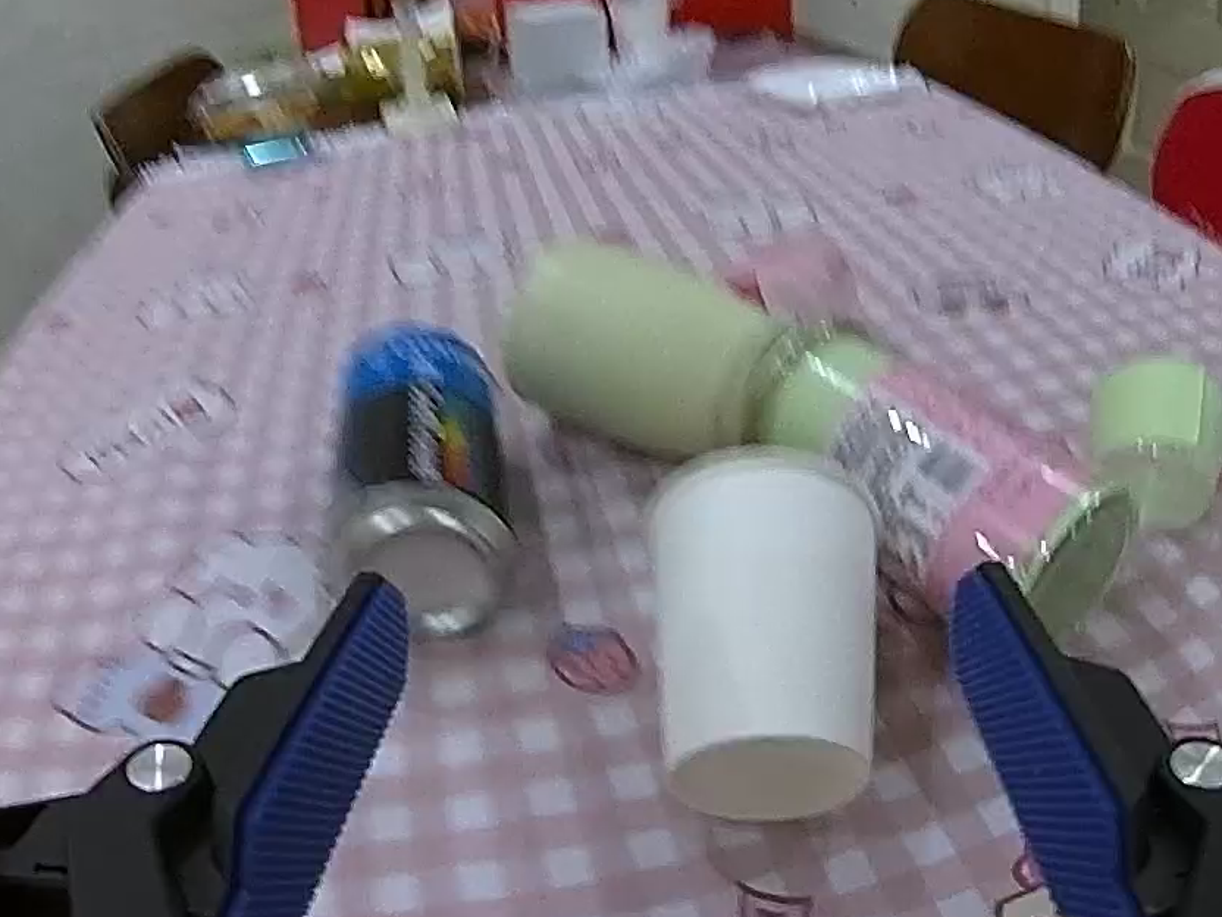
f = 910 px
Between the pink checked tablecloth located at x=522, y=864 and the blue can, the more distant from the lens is the blue can.
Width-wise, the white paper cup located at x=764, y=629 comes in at 6 cm.
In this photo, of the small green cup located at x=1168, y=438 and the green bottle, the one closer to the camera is the small green cup.
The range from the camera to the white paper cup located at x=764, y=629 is 22 cm.
